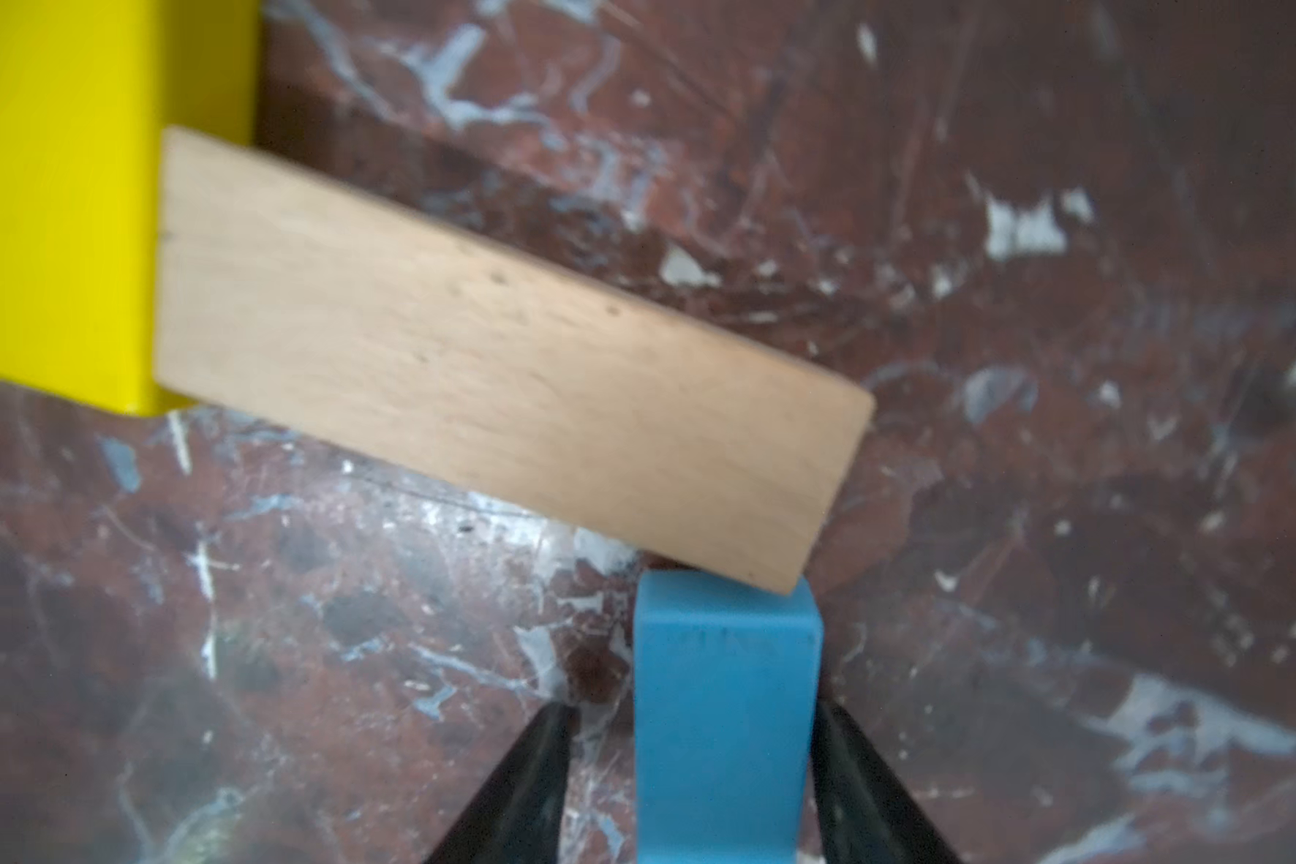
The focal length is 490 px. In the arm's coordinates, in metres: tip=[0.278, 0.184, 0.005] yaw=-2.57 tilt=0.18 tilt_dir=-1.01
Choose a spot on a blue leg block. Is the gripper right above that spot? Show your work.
Blue leg block: at (726, 685)
Spot straight below the gripper: (690, 722)
Gap right in the picture ≈ 0.005 m
Gap up in the picture ≈ 0.019 m
Picture right, in the arm's axes = (cos(yaw), sin(yaw)) = (cos(-2.57), sin(-2.57)) = (-0.841, -0.541)
Picture up, in the arm's axes = (-sin(yaw), cos(yaw)) = (0.541, -0.841)
Move = gap right × picture right + gap up × picture up = 0.005 × (-0.841, -0.541) + 0.019 × (0.541, -0.841) = (0.006, -0.019) m
Target = tip + move = (0.278, 0.184) + (0.006, -0.019) = (0.284, 0.165) m
Distance to move = √(0.006² + (-0.019)²) = 0.01992 m
Lined up (within 0.02 m)? 0.01992 < 0.02, so yes
